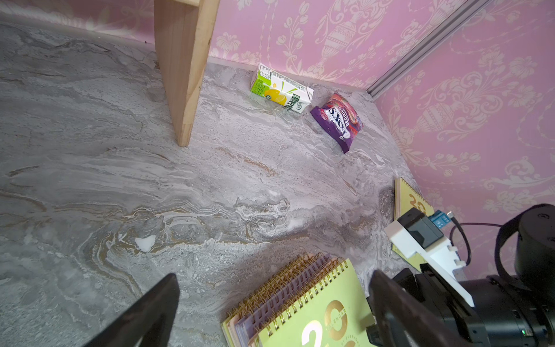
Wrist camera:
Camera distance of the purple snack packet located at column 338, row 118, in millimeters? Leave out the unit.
485
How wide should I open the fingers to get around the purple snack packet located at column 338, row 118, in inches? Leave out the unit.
4.3
